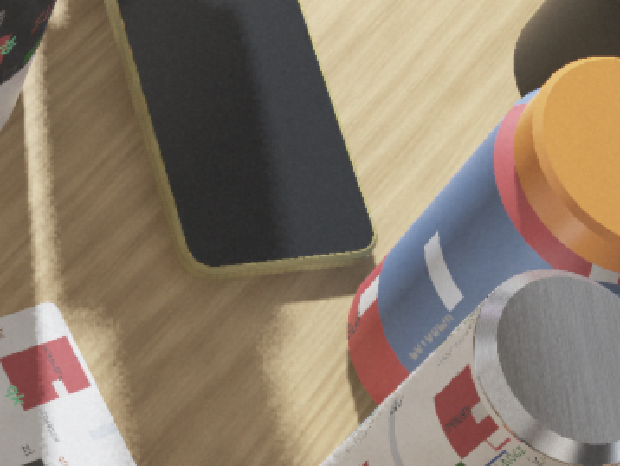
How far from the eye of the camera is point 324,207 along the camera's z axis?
576mm

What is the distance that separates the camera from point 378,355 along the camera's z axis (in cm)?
53.9

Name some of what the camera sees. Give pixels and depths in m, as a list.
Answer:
- card (32, 459): 0.507 m
- jar (553, 201): 0.452 m

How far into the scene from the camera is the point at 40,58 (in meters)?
0.574

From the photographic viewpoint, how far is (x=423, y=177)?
0.607 m

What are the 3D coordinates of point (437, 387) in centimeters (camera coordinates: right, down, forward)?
(3.2, 3.9, 43.9)

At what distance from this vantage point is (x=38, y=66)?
1.879 feet

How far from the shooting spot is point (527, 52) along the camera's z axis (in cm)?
63.6

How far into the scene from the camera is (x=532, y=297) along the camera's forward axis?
430 millimetres

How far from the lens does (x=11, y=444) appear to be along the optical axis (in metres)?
0.507
